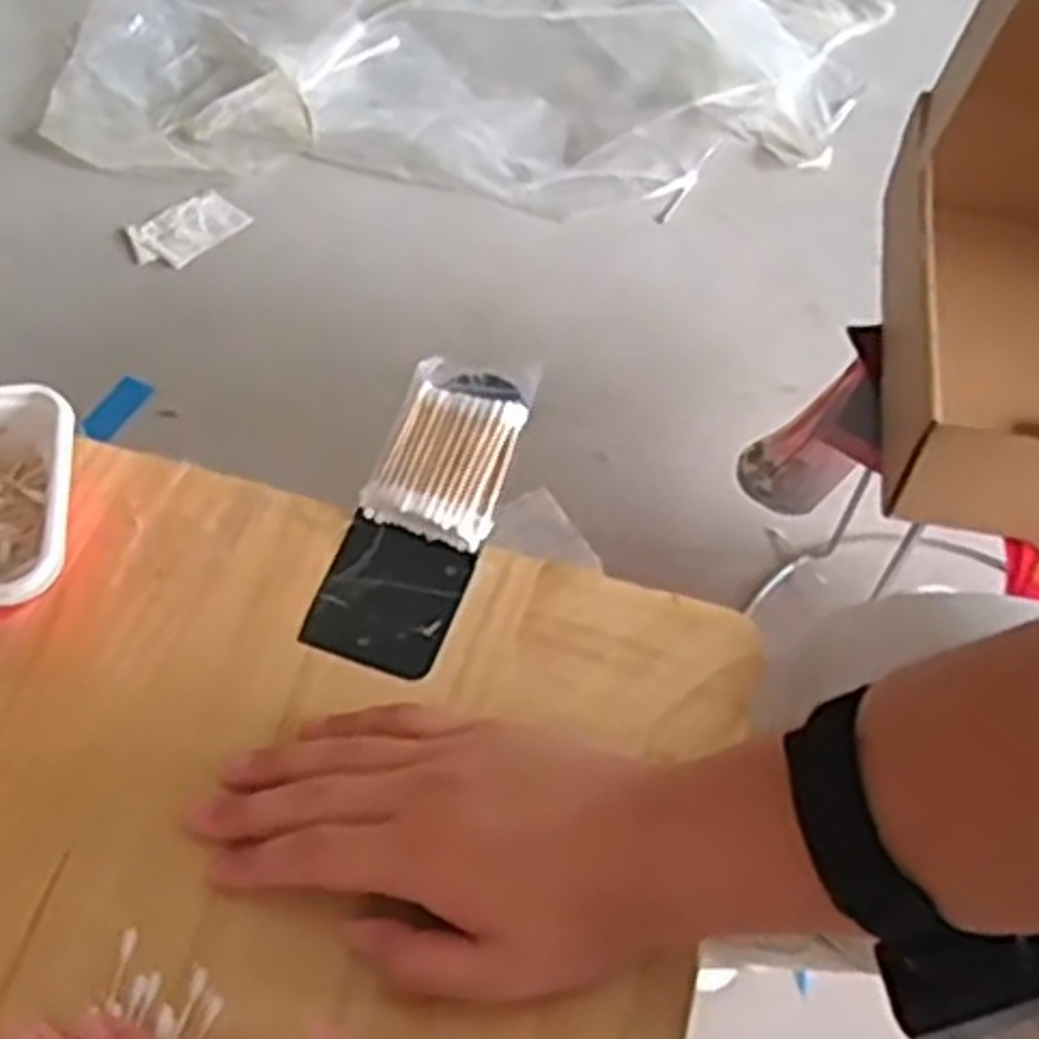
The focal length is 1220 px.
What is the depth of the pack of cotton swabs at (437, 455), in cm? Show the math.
Opposite edges: (486, 369), (430, 541)
Real size ≈ 8.6 cm
Size in the image = √((486 - 430)² + (541 - 369)²) = 181 px
Distance = focal length · real size / size in the image = 1220 · 8.6 / 181 = 58.0 cm
